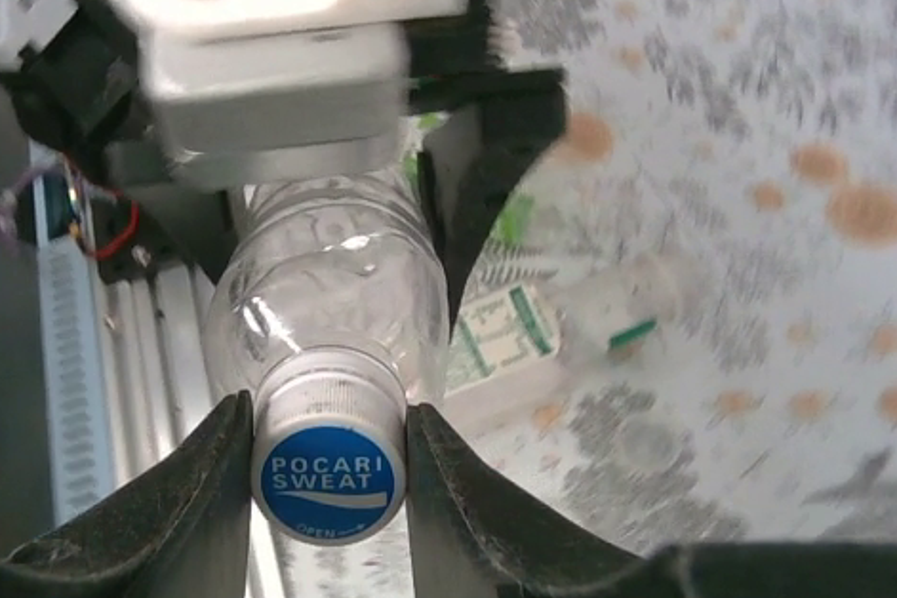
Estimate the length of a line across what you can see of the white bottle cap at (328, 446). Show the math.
Actual size ≈ 3.6 cm
Opposite edges: (327, 543), (331, 349)
Size in the image = sqrt((331 - 327)^2 + (543 - 349)^2) = 194 px
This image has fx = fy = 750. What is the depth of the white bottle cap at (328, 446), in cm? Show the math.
Distance = focal length * actual size / size in the image = 750 * 3.6 / 194 = 13.9 cm
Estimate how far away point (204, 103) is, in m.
0.119
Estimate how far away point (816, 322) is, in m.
0.407
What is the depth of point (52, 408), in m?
0.499
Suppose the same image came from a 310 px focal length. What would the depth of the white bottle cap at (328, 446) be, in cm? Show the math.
Distance = focal length * actual size / size in the image = 310 * 3.6 / 194 = 5.8 cm
